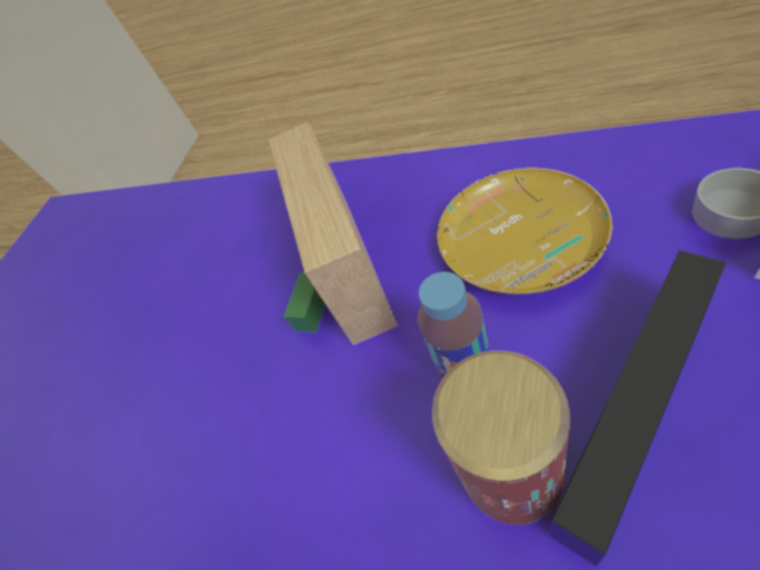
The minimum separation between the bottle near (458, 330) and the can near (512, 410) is 3.9cm.
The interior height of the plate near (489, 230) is 1.4cm.
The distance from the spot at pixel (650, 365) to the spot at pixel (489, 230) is 20.2cm.
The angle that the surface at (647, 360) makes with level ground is 0°.
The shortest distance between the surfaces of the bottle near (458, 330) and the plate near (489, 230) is 3.8cm.
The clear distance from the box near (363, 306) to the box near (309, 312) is 0.4cm.
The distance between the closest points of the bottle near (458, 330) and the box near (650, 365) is 8.8cm.
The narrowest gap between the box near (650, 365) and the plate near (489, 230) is 5.1cm.
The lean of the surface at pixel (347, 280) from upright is 0°.
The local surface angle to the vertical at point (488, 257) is 90°.
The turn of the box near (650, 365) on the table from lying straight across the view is 54°.
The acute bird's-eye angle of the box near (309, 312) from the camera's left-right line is 78°.
